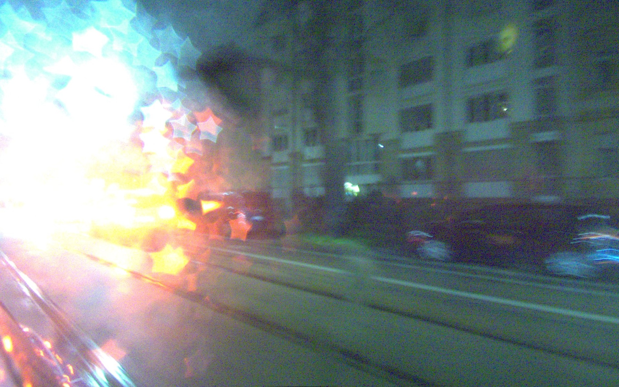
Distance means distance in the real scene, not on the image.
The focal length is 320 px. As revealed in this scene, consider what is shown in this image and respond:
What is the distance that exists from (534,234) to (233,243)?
8617 millimetres

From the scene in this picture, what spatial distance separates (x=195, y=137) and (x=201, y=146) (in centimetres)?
134

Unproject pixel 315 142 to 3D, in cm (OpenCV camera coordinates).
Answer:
(97, -450, 2979)

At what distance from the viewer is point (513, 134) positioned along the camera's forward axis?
52.4ft

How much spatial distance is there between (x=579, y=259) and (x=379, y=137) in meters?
17.5

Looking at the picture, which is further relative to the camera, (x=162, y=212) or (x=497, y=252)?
(x=162, y=212)

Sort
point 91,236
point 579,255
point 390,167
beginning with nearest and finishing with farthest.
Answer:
point 579,255
point 91,236
point 390,167

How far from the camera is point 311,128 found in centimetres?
2493

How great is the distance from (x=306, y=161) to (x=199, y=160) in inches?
641

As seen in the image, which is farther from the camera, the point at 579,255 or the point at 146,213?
the point at 146,213

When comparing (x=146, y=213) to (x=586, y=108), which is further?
(x=586, y=108)

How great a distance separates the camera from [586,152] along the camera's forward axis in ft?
46.4

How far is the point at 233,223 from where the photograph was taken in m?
13.3

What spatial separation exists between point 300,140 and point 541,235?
20.4 m

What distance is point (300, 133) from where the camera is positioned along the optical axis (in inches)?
1007

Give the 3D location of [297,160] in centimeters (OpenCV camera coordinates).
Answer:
(-58, -248, 2585)

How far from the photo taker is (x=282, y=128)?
27.0 m

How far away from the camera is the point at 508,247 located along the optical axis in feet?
22.4

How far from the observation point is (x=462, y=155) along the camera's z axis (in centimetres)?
1753

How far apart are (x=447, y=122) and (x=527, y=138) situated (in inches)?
155

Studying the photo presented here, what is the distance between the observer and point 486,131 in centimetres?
1694

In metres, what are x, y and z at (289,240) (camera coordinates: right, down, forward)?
(-0.52, 1.60, 11.05)

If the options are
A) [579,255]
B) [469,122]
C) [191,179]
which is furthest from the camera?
[191,179]
